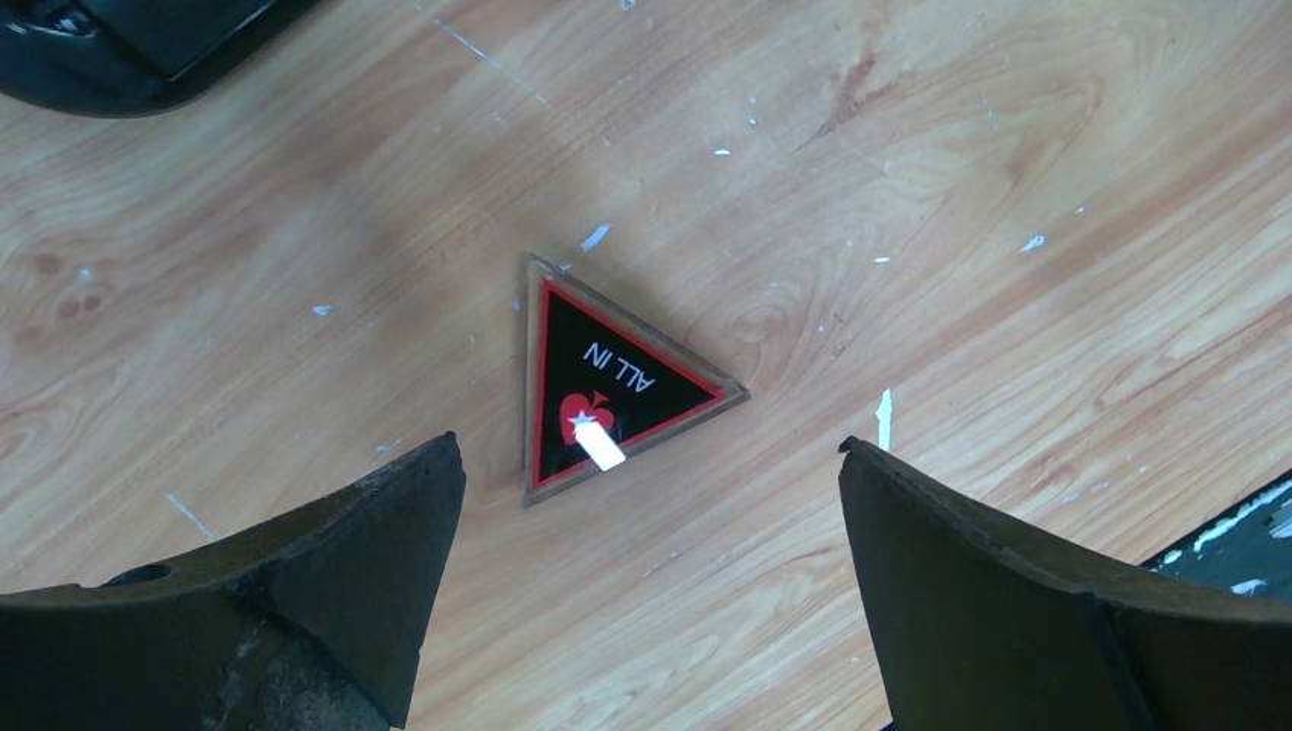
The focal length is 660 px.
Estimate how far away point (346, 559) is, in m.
0.091
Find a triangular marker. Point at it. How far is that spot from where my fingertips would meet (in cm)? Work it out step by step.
Where the fingertips would meet: pixel (651, 449), depth ~ 14.9 cm
Triangular marker: pixel (610, 381), depth ~ 17.5 cm
Ahead = object depth - fingertip depth = 17.5 - 14.9 = 2.6 cm
Right of the fingertips ~ -1.1 cm
Down from the fingertips ~ -1.5 cm
Straight-line distance = sqrt(ahead**2 + right**2 + down**2) = sqrt(2.6**2 + (-1.1)**2 + (-1.5)**2) = 3.2 cm
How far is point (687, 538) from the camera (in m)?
0.203
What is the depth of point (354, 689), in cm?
9.4
